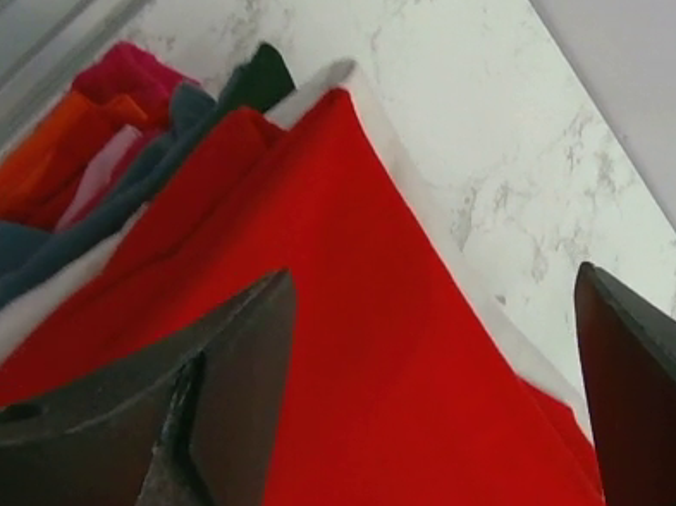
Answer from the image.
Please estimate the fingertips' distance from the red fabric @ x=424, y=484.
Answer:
Around 5.0 in.
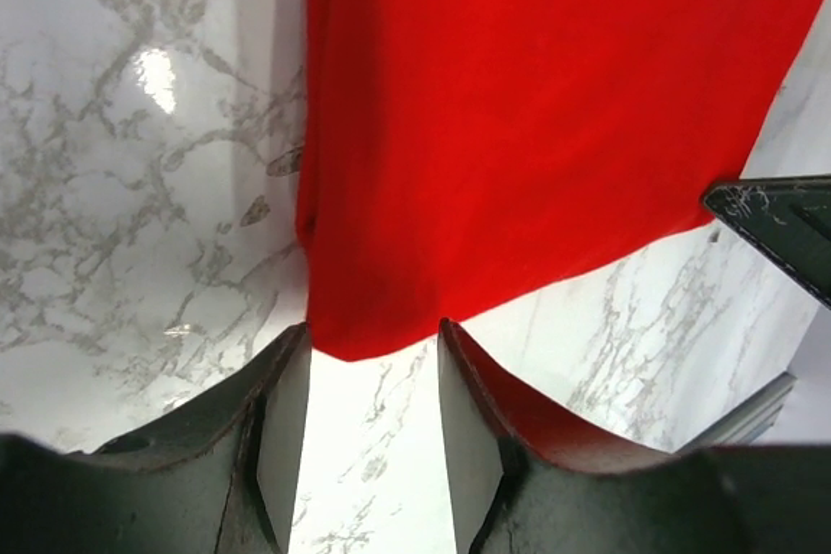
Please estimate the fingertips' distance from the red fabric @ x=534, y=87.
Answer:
Around 3.5 in.
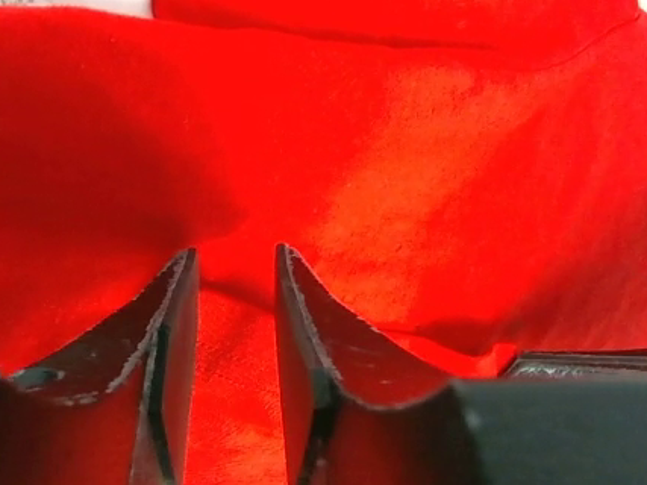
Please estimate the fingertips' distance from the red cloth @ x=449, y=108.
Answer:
Around 3.2 in.
